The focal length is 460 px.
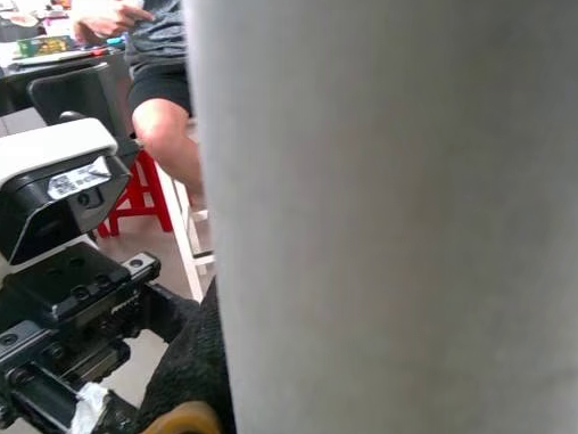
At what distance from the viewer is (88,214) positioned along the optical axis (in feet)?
0.541

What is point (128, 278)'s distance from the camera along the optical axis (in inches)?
7.50

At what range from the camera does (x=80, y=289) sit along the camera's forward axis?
7.00 inches

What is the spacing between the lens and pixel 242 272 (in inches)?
2.24

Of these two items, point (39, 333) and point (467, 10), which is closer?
point (467, 10)

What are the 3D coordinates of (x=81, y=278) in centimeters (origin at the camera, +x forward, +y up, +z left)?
(18.1, -2.3, 7.8)

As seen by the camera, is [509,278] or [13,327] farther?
[13,327]

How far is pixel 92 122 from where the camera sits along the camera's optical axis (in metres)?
0.160

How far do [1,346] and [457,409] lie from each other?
15.9 centimetres

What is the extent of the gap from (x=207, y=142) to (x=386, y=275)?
26mm

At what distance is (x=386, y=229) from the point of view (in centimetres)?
4.6

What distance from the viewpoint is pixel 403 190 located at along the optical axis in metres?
0.045

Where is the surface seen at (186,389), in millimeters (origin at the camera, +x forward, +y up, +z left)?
(66, -24, 14)

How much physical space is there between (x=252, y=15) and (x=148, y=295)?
0.178 m

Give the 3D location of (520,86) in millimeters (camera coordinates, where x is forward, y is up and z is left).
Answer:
(40, 12, -21)

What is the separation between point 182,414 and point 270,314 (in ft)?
0.067

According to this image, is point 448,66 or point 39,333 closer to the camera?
point 448,66

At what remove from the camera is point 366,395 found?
5.6cm

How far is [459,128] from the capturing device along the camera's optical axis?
0.042 metres

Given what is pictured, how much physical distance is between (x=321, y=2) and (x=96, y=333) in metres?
0.175

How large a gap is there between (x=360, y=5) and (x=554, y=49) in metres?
0.018
